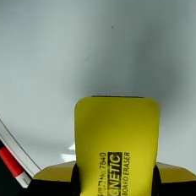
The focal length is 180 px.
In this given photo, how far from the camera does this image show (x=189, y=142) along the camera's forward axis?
17.0cm

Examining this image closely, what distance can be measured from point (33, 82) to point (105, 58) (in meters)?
0.078

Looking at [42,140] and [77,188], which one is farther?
[42,140]

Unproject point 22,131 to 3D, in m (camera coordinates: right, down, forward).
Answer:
(-0.083, 0.037, 0.181)

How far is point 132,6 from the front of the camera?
0.165 m

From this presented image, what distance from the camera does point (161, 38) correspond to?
0.541ft

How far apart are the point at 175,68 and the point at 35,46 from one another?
0.146m

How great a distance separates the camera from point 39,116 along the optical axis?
179mm

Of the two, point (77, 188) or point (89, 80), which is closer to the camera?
point (77, 188)

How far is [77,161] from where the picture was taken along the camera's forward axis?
93 mm

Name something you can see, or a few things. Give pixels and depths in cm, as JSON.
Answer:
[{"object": "board", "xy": [95, 16], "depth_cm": 16.8}, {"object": "eraser", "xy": [117, 134], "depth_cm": 9.1}]

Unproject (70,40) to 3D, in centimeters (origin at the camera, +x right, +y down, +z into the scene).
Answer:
(-2.8, -5.7, 17.2)

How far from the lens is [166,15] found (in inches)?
6.40

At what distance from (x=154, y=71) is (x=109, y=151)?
0.106 m

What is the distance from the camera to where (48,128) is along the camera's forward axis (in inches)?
7.04

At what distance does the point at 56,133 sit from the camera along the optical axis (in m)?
0.178

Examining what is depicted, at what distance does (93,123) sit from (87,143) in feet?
0.036
